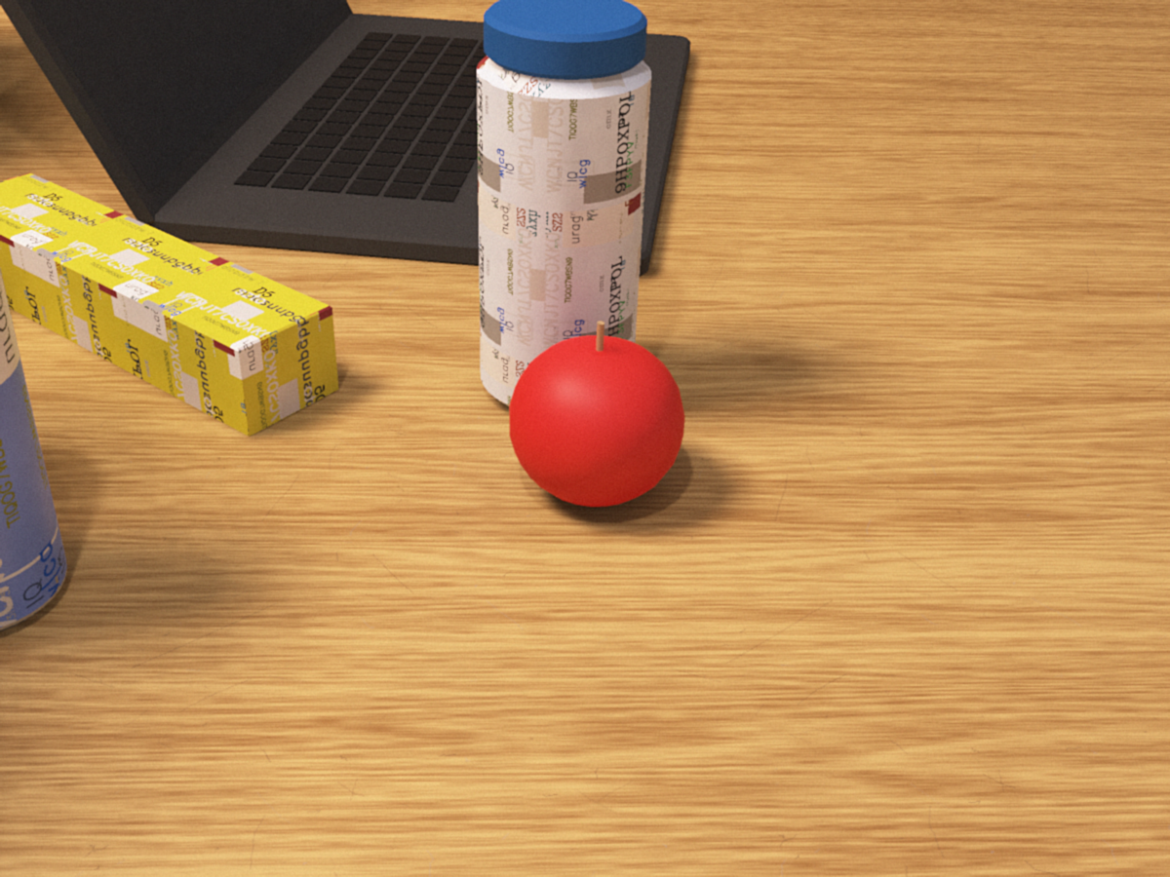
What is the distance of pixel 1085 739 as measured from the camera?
383 mm

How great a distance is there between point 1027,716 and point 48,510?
0.974ft

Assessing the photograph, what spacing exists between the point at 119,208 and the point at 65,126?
12.7cm

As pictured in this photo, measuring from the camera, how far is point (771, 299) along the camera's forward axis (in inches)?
23.96

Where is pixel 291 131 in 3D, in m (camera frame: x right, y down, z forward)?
(-0.160, -0.167, 0.731)

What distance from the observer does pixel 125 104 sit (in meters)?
0.637

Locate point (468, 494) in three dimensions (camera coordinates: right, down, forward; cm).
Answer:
(-4.1, 2.0, 47.4)

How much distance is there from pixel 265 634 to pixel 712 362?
23.0cm

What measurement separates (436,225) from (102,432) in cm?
20.0

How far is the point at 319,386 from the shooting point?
52.0 centimetres

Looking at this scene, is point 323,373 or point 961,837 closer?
point 961,837

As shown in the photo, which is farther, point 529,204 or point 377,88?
point 377,88

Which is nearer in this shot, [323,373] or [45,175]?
[323,373]

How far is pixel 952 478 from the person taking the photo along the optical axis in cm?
49.2

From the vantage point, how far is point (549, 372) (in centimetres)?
44.5

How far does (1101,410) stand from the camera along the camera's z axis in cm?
53.6

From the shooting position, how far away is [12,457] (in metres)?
0.382

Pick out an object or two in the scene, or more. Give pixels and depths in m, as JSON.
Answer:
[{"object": "laptop", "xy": [296, 120], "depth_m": 0.747}, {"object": "box", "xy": [164, 307], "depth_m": 0.503}]
